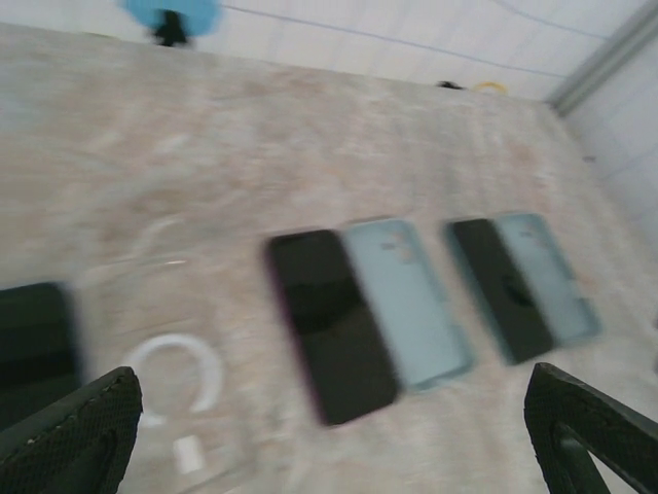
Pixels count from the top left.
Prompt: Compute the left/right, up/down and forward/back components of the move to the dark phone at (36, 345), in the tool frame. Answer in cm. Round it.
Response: The TCP reaches the dark phone at (36, 345) after a tool-frame translation of 16 centimeters left, 8 centimeters down and 10 centimeters forward.

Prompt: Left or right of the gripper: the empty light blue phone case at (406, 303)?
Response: To line up with the empty light blue phone case at (406, 303), the gripper must shift right.

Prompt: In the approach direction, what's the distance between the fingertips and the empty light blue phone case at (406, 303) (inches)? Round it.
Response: Ignoring sideways offset, the empty light blue phone case at (406, 303) is ahead of the fingertips along the approach axis by 9 inches.

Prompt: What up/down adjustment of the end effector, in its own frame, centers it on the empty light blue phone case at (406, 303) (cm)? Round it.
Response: For the arm to point straight at the empty light blue phone case at (406, 303), its up/down shift in the gripper's own frame is 13 centimeters down.

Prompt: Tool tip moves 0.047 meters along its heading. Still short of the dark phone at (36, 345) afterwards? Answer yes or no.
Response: yes

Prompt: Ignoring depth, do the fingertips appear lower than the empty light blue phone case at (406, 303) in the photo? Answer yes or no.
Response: Yes.

